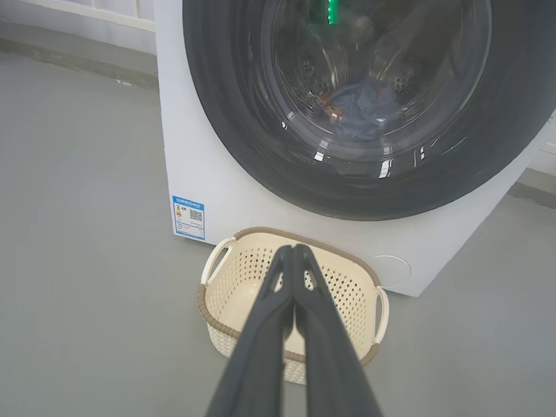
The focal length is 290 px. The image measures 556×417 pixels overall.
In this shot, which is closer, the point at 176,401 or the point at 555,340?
the point at 176,401

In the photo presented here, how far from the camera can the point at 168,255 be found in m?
0.63

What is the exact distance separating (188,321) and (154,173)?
0.44 m

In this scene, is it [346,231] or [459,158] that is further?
[346,231]

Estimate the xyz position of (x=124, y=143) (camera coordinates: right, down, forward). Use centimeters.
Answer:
(-44.8, -18.9, 86.1)

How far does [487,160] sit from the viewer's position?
0.35 m

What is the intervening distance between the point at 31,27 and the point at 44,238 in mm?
1025

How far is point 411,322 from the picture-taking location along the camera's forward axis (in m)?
0.58

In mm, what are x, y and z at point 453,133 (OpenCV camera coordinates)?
(243, -103, 367)

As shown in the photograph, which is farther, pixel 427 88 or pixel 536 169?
pixel 536 169

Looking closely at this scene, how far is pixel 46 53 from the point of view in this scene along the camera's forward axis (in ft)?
3.39

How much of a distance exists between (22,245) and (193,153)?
0.40 meters

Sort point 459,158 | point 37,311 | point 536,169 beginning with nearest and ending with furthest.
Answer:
point 459,158
point 37,311
point 536,169

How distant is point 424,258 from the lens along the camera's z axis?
0.54 metres

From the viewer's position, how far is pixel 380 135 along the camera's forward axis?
1.548 ft

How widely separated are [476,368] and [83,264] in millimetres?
802

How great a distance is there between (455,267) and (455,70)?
0.58 meters

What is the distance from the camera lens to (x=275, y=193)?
480mm

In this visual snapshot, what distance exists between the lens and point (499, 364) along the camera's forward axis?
536mm

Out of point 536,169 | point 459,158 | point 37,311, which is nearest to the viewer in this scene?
point 459,158

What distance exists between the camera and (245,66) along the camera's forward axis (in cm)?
39.0

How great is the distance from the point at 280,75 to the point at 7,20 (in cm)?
136.8

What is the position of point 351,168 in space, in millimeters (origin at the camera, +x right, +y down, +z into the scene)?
(119, -62, 443)
